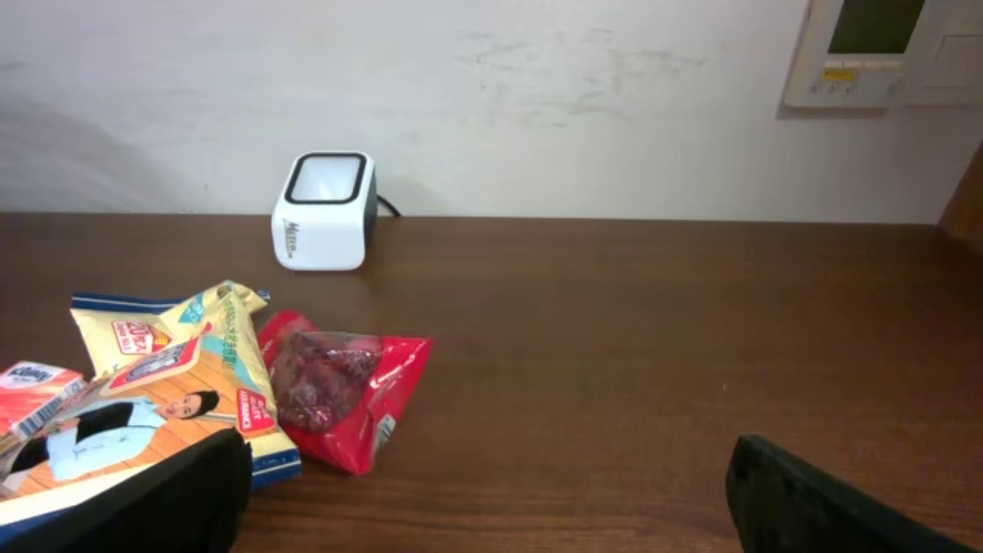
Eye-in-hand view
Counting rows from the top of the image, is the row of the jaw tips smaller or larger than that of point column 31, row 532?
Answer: smaller
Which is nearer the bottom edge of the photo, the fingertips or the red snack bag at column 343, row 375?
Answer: the fingertips
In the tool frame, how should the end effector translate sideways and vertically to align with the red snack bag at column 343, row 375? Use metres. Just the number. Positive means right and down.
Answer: (-0.088, 0.109)
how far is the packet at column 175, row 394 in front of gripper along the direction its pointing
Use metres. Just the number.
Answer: 0.135
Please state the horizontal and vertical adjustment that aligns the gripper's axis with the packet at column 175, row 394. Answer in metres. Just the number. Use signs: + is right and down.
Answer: (-0.162, 0.092)
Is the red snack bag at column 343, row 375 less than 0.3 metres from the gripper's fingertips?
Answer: yep
